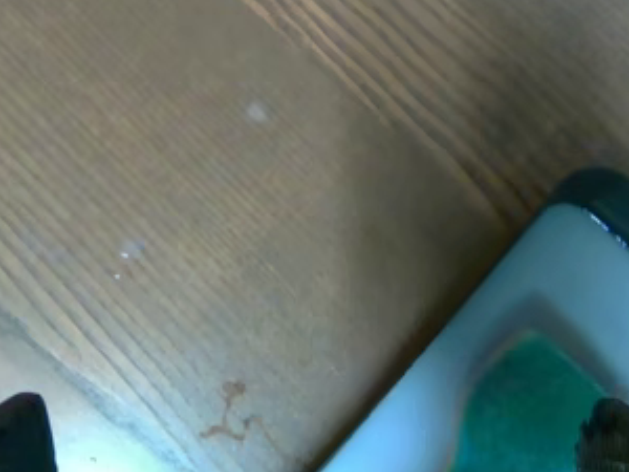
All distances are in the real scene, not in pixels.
[INFO] pixel column 19, row 449 → pixel column 168, row 462 length: 0.24 meters
[INFO] pixel column 246, row 61 depth: 0.35 meters
[INFO] camera-to-pixel column 382, row 217 distance: 0.34 meters
